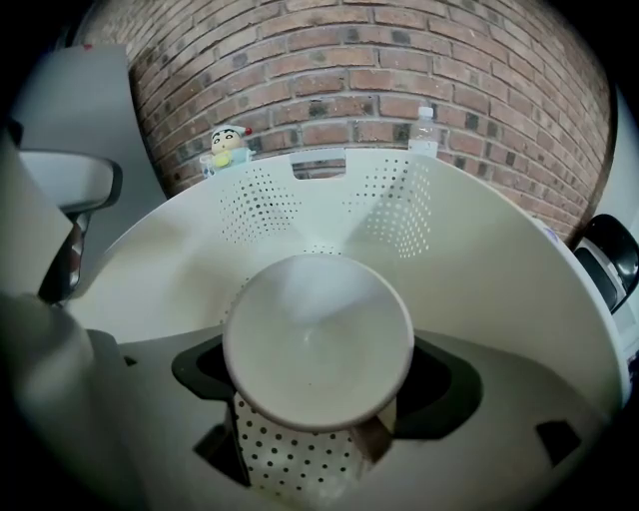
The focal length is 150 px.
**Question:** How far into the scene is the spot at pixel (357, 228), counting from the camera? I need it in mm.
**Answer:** About 218 millimeters

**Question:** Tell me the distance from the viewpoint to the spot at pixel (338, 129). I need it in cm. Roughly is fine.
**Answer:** About 29 centimeters

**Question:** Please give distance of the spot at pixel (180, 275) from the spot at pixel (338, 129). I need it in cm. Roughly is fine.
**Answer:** About 40 centimeters

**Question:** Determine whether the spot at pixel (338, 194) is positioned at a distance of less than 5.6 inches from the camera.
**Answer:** No

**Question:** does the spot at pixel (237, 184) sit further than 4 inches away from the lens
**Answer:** Yes

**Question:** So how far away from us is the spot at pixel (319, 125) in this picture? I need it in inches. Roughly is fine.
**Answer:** About 11 inches

